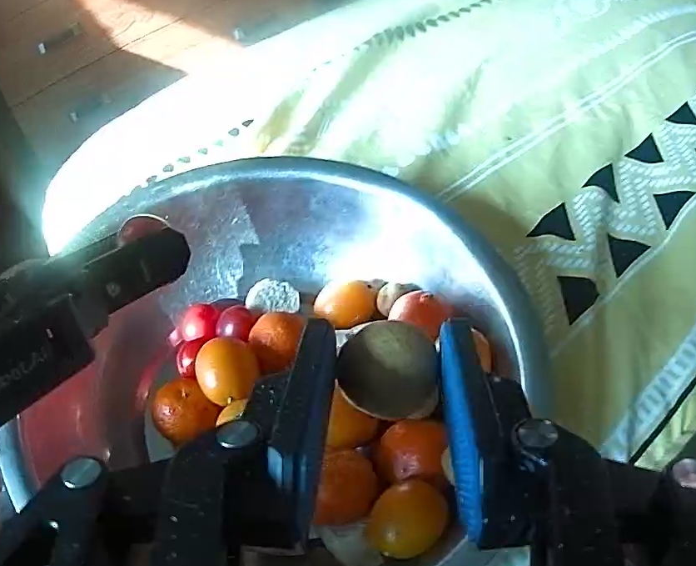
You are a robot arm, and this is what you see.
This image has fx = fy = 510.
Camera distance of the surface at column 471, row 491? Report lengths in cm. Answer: The range from the camera to the surface at column 471, row 491 is 7.6 centimeters.
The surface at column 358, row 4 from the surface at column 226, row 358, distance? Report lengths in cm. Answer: The surface at column 358, row 4 and the surface at column 226, row 358 are 52.7 centimeters apart.
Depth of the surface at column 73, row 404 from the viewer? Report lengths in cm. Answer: From the viewpoint of this photo, the surface at column 73, row 404 is 25.8 centimeters away.
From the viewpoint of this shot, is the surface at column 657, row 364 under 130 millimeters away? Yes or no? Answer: No
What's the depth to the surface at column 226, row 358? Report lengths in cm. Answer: Relative to the camera, the surface at column 226, row 358 sits at a depth of 27.2 centimeters.
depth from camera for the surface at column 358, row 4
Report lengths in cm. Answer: In this image, the depth of the surface at column 358, row 4 is roughly 60.2 centimeters.
